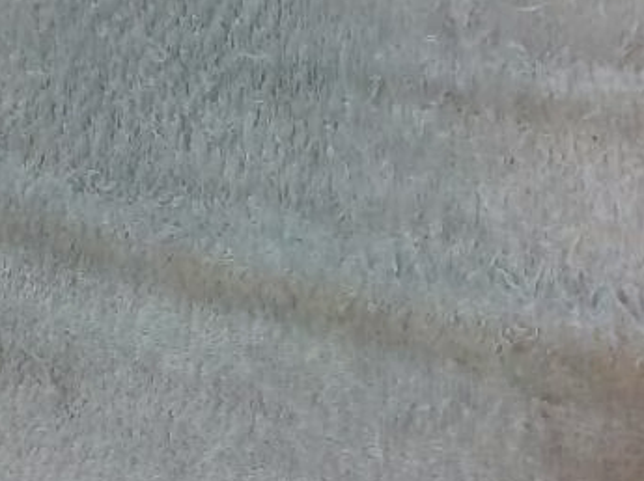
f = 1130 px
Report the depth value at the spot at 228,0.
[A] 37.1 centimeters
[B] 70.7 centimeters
A

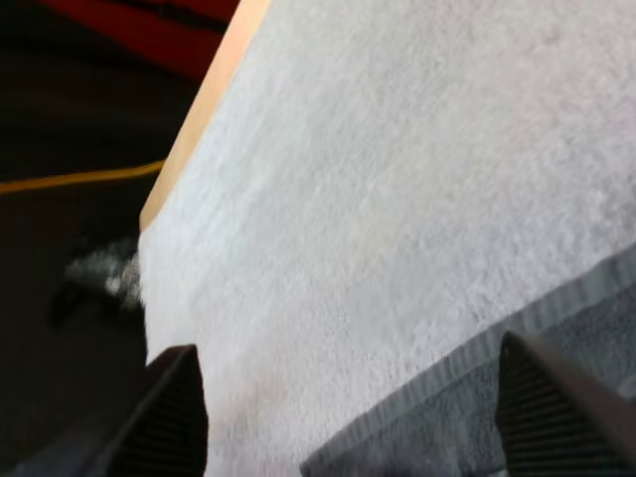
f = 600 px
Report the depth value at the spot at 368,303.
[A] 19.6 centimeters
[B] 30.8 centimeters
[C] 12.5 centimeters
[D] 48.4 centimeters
B

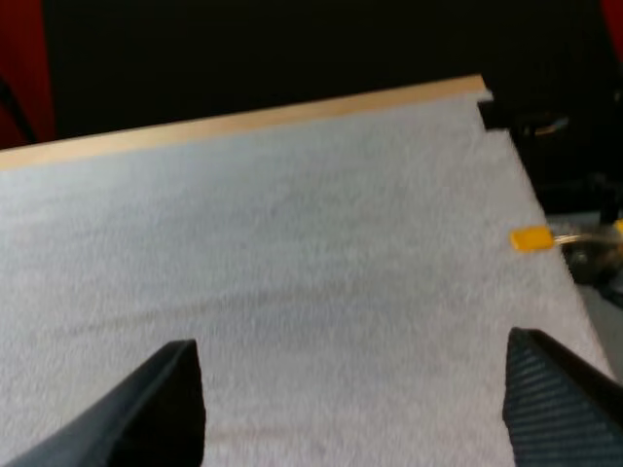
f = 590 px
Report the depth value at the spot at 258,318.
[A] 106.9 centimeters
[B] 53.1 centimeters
B

